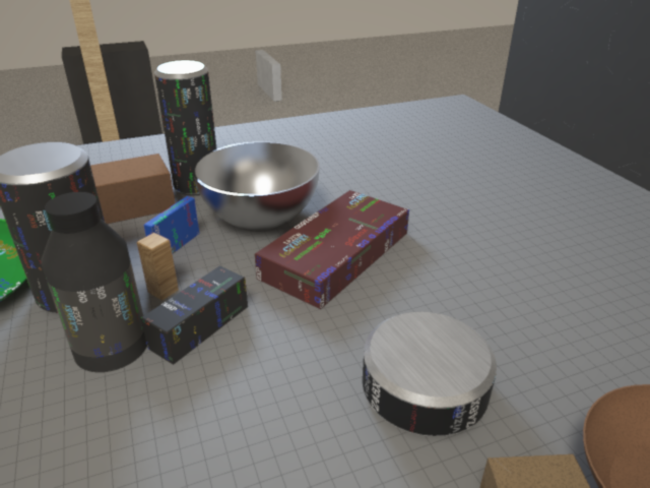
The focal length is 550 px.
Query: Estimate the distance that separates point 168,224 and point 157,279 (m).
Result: 0.070 meters.
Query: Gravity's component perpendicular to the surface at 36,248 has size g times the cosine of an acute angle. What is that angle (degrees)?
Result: 90°.
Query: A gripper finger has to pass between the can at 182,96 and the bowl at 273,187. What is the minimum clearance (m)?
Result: 0.018 meters.
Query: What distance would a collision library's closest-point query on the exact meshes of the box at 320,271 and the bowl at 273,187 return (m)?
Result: 0.013 meters.
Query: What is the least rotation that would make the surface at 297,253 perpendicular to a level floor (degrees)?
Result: 90°.
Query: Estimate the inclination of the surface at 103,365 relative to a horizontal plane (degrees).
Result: 90°.
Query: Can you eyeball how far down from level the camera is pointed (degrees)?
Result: 33°.
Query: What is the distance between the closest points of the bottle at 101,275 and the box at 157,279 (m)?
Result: 0.031 meters.
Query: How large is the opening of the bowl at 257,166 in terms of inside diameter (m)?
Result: 0.118 meters.
